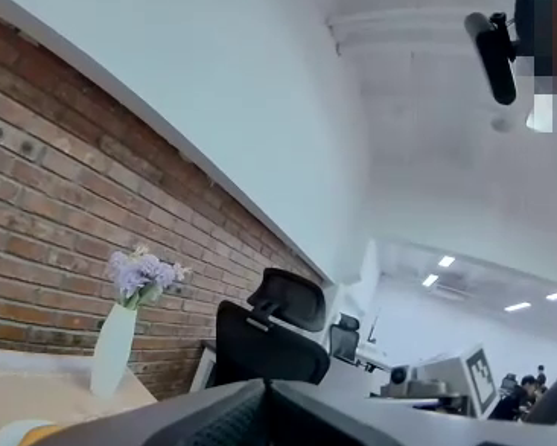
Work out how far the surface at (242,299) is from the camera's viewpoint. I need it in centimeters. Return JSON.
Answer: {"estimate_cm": 126.9}
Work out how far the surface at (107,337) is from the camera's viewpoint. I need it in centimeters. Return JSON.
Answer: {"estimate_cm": 35.3}
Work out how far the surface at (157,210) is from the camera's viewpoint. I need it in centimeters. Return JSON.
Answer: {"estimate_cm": 76.0}
